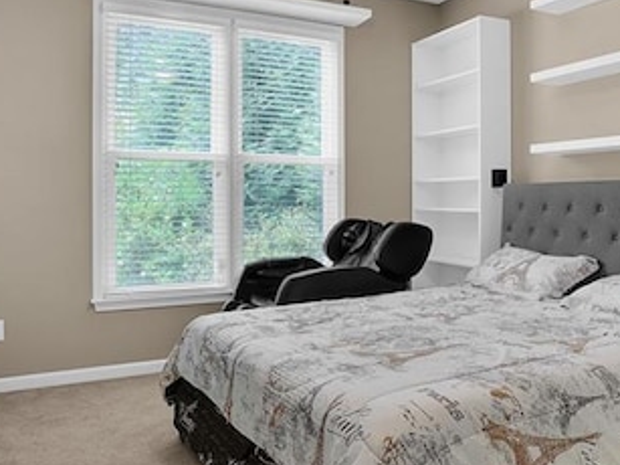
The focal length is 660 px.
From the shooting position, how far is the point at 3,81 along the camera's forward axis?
3847mm

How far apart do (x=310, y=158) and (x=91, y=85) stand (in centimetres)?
153

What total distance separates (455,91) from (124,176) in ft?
8.01

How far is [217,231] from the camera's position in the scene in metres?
4.45

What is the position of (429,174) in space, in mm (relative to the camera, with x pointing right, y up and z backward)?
(909, 444, -5009)

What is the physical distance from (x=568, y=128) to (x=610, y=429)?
2.46 metres

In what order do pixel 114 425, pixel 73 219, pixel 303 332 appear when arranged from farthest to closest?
pixel 73 219
pixel 114 425
pixel 303 332

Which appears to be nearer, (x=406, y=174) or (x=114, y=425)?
(x=114, y=425)

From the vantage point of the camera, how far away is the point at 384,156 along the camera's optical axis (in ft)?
16.5

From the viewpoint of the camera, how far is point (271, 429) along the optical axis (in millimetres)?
1997

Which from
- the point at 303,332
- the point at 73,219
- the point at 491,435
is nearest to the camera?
the point at 491,435

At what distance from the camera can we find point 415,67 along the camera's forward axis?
5.00 metres

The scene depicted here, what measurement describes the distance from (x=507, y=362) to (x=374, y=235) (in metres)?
2.22

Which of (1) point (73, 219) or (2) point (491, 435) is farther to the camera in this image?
(1) point (73, 219)

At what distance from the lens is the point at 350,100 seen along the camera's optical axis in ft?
15.9

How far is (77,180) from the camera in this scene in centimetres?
407

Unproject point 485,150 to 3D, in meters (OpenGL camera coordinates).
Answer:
(1.17, 0.55, -4.37)

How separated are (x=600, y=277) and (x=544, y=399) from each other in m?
1.81

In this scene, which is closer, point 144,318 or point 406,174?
point 144,318

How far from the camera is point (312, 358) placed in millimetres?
2159

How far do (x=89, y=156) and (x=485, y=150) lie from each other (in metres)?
2.54

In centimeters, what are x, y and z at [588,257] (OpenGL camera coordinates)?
(148, -13, -348)

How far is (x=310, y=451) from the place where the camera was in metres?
1.80
